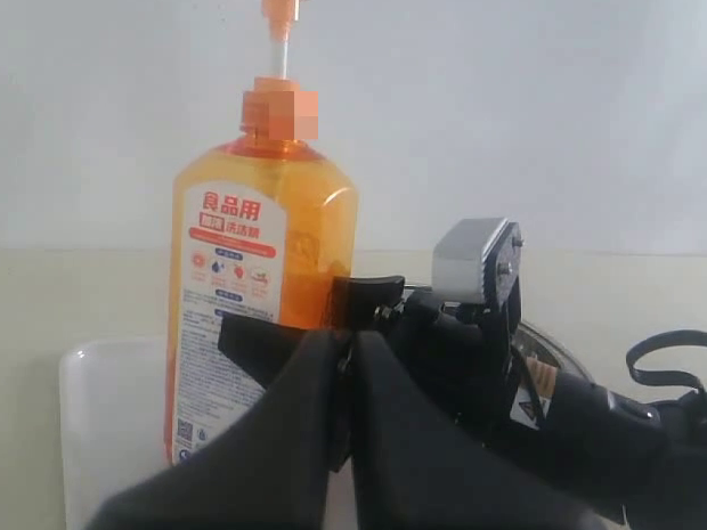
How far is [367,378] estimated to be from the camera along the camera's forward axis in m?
0.094

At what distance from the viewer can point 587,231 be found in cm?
94.1

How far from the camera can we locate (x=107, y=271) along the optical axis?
1.961 feet

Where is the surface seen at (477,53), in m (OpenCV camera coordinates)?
(0.149, -0.256, 0.671)

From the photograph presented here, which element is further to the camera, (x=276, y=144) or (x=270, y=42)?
(x=270, y=42)

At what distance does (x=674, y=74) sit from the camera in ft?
2.655

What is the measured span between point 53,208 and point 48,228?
0.025m

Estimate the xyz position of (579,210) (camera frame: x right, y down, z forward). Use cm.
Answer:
(36.3, -8.8, 90.4)

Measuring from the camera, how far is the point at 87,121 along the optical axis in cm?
55.2

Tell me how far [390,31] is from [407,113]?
103 millimetres

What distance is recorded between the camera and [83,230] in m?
0.613

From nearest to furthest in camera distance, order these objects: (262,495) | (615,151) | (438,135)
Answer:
(262,495) → (438,135) → (615,151)

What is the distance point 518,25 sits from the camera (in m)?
0.670

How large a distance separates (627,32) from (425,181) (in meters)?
0.327

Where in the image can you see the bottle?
(262, 244)

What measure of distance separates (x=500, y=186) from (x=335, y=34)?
1.126 ft

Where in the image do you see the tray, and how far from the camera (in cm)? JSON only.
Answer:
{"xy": [104, 404], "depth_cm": 42.5}

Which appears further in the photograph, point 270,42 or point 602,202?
point 602,202

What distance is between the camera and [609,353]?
2.181 feet
